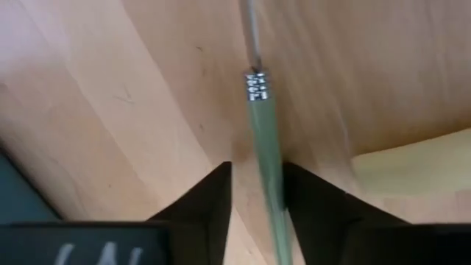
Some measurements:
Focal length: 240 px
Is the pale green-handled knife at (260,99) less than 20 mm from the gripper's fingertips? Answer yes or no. No
